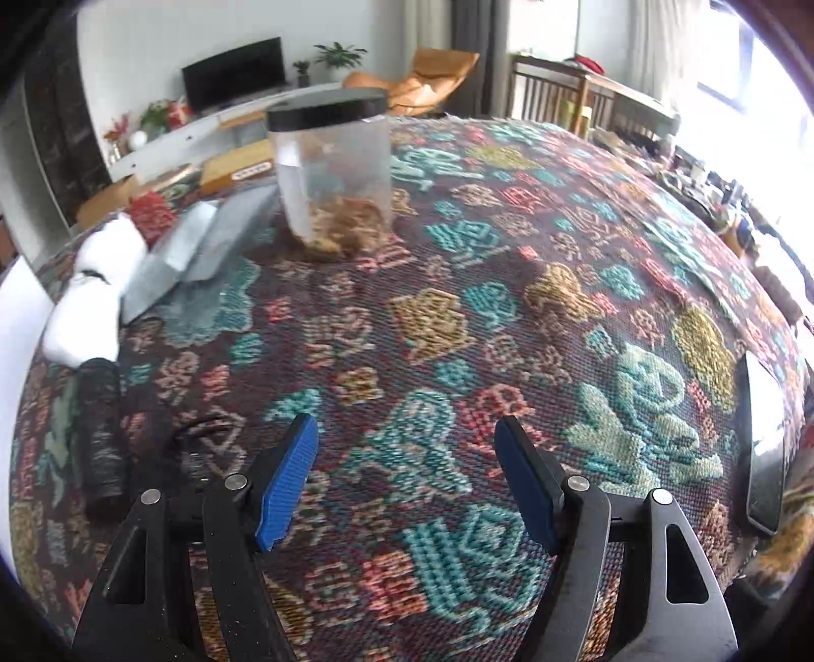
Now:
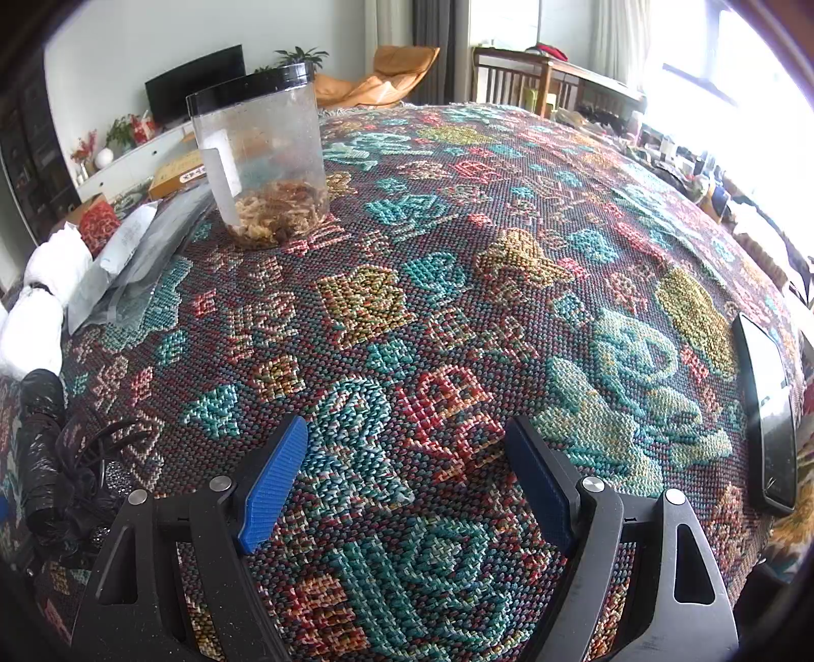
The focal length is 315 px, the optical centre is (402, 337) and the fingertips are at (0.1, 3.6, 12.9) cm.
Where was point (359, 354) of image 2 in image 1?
[428, 370]
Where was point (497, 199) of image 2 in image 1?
[542, 232]
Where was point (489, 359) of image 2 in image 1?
[533, 381]
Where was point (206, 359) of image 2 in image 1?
[284, 363]
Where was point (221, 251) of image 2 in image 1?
[288, 259]
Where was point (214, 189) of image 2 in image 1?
[287, 201]
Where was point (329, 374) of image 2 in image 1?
[404, 385]
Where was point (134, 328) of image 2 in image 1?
[201, 325]
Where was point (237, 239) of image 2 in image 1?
[306, 250]
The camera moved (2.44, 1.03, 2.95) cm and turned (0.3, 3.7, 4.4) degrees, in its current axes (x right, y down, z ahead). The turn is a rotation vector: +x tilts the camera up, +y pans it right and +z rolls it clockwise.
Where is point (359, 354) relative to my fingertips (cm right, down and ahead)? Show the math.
In image 1: (428, 370)
Lens distortion: small
Corrected for the turn = (428, 370) rotated by (-0.3, -3.7, -4.4) degrees = (410, 370)
Disparity in x = 410 − 359 = 51 px
Pixels from centre = 410 − 402 = 8 px
Depth = (focal length × move right − pixels from centre × move ahead) / disparity = (315 × 2.44 − 8 × 2.95) / 51 = (768.6 − 23.6) / 51 = 745 / 51 = 14.6 cm
Right of the camera = (x − centre x) × depth / focal length = (359 − 402) × 14.6 / 315 = -2.0 cm
Down from the camera = (y − centre y) × depth / focal length = (354 − 337) × 14.6 / 315 = 0.8 cm
Offset = (right, down, depth) − fingertips = (-2.0, 0.8, 14.6) − (0.1, 3.6, 12.9) = (-2.1, -2.8, 1.7) cm
Between the fingers? no
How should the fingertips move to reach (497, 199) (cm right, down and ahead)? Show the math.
In image 1: (542, 232)
Lens distortion: significant, but it mostly cancels in the depth
Corrected for the turn = (542, 232) rotated by (-0.3, -3.7, -4.4) degrees = (510, 227)
Disparity in y = 227 − 199 = 28 px
Pixels from centre = 227 − 337 = -110 px
Depth = (focal length × move down − pixels from centre × move ahead) / disparity = (315 × 1.03 − (-110) × 2.95) / 28 = (324.45 − (-324.5)) / 28 = 648.95 / 28 = 23.2 cm
Right of the camera ≈ 7.7 cm
Down from the camera ≈ -11.2 cm
Offset = (right, down, depth) − fingertips = (7.7, -11.2, 23.2) − (0.1, 3.6, 12.9) = (7.6, -14.8, 10.3) cm
Between the fingers? no
